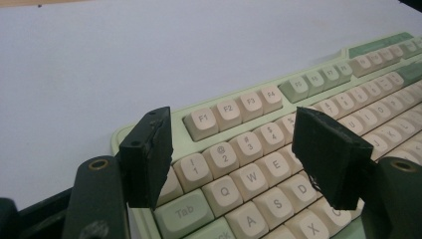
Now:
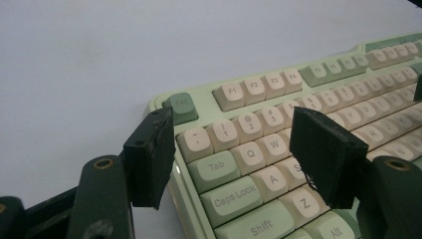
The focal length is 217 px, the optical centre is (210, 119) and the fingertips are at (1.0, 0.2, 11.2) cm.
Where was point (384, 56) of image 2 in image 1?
[368, 62]
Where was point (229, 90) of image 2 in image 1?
[199, 117]
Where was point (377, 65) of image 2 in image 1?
[362, 72]
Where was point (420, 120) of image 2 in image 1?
[410, 132]
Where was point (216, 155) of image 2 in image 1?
[185, 198]
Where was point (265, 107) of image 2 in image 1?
[241, 131]
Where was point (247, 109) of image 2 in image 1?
[221, 135]
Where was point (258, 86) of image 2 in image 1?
[232, 109]
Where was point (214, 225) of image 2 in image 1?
out of view
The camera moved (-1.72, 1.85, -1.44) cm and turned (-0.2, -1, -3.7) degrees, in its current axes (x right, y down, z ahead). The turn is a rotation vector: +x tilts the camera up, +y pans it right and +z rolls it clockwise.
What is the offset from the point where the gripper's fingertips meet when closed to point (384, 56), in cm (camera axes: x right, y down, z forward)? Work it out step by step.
Same point in image 1: (368, 62)
Lens distortion: small
Without the rotation = (368, 62) rotated by (0.2, 1, 3.7) degrees = (377, 71)
Disparity in y = 71 - 56 = 15 px
Pixels from centre = 71 - 119 = -48 px
Depth = (focal length * move down - pixels from centre * move ahead) / disparity = (217 * 1.85 - (-48) * (-1.44)) / 15 = (401.45 - 69.12) / 15 = 332.33 / 15 = 22.2 cm
Right of the camera: about 18.0 cm
Down from the camera: about -6.5 cm
From the fingertips = (right, down, depth) - fingertips = (18.0, -6.5, 22.2) - (1.0, 0.2, 11.2) = (17.0, -6.7, 11.0) cm
If I closed now, would that point be between the fingertips? no
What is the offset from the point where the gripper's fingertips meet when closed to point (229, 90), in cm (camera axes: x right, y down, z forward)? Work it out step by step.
Same point in image 1: (199, 117)
Lens distortion: small
Without the rotation = (199, 117) rotated by (0.2, 1, 3.7) degrees = (203, 116)
Disparity in x = 203 - 229 = -26 px
Pixels from centre = 203 - 210 = -7 px
Depth = (focal length * move right - pixels from centre * move ahead) / disparity = (217 * (-1.72) - (-7) * (-1.44)) / (-26) = (-373.24 - 10.08) / (-26) = -383.32 / (-26) = 14.7 cm
Right of the camera = (x - centre x) * depth / focal length = (229 - 210) * 14.7 / 217 = 1.3 cm
Down from the camera = (y - centre y) * depth / focal length = (90 - 119) * 14.7 / 217 = -2.0 cm
From the fingertips = (right, down, depth) - fingertips = (1.3, -2.0, 14.7) - (1.0, 0.2, 11.2) = (0.3, -2.2, 3.5) cm
If I closed now, would that point be between the fingertips? no
